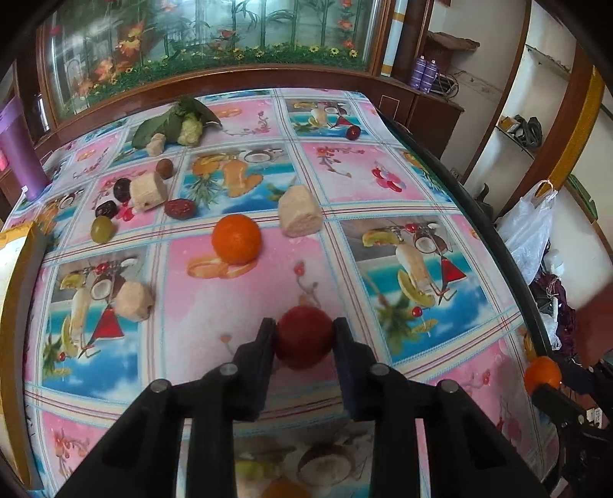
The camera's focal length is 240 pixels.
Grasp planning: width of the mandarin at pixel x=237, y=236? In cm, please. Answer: Looks like 3.5 cm.
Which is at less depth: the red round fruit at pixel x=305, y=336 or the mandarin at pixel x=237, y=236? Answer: I'd say the red round fruit.
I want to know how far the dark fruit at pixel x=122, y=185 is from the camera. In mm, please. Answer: 184 mm, roughly.
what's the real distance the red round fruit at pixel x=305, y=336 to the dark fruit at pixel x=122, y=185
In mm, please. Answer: roughly 238 mm
